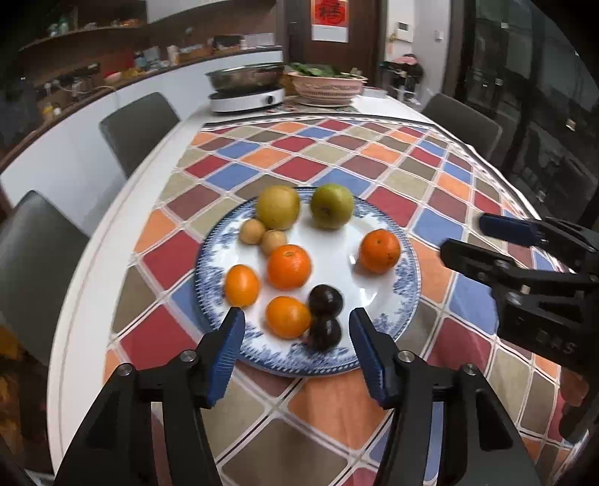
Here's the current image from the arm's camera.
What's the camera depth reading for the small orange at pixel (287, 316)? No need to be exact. 6 inches
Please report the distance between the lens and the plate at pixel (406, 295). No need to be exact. 7 inches
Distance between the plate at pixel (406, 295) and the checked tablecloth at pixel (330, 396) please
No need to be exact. 4 inches
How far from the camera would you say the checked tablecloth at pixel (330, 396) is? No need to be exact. 6 inches
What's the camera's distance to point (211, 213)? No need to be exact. 11 inches
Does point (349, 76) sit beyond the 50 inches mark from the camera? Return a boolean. False
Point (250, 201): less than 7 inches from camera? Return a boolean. False
